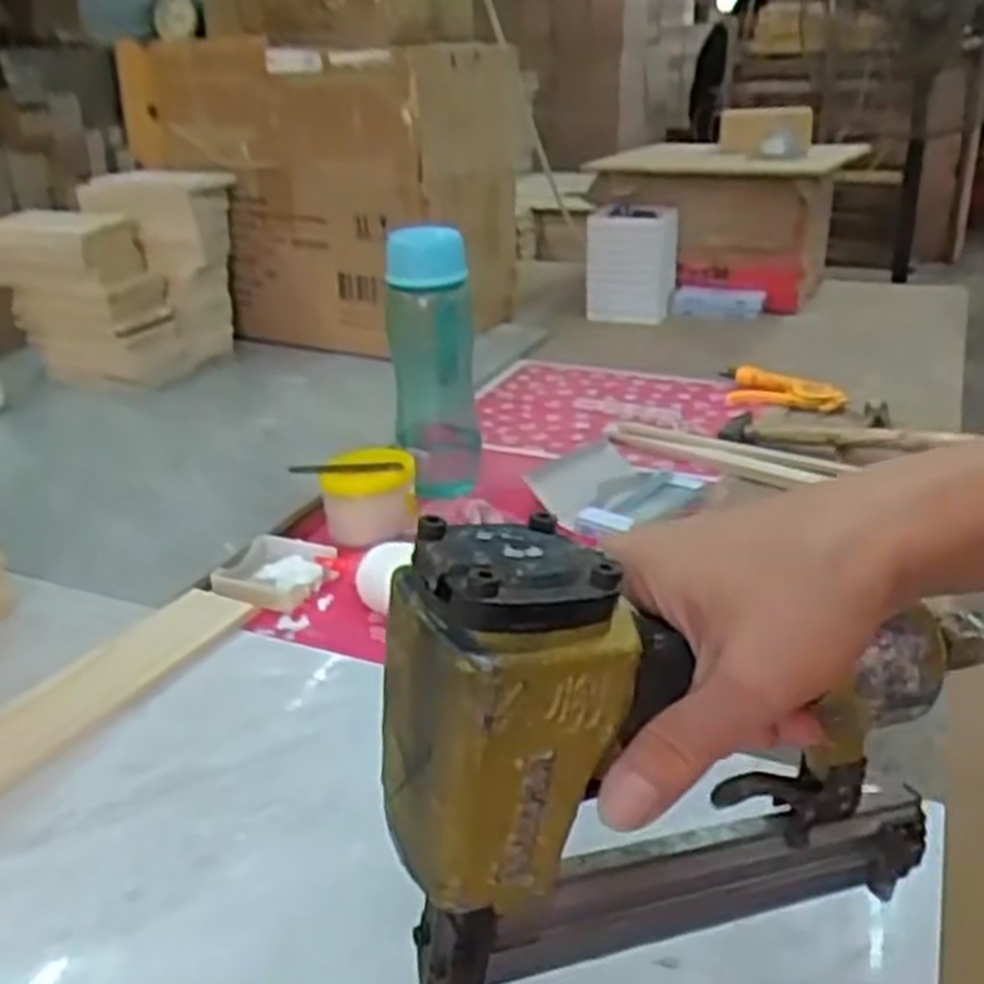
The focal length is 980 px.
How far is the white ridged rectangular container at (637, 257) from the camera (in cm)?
144.5
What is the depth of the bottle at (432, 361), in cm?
87.4
